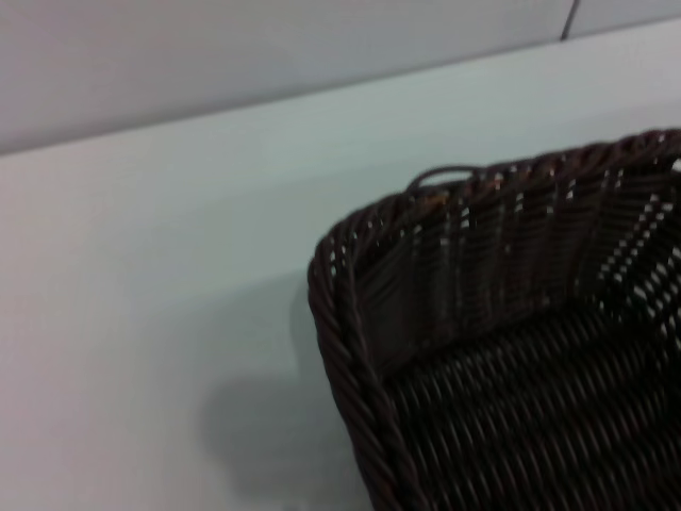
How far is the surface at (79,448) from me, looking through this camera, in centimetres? 34.8 centimetres
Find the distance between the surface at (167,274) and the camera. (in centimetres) 40.5 centimetres
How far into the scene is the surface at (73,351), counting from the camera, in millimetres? 378 millimetres
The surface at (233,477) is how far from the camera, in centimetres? 33.9 centimetres
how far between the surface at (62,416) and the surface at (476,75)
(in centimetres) 37.3 centimetres
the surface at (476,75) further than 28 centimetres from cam yes
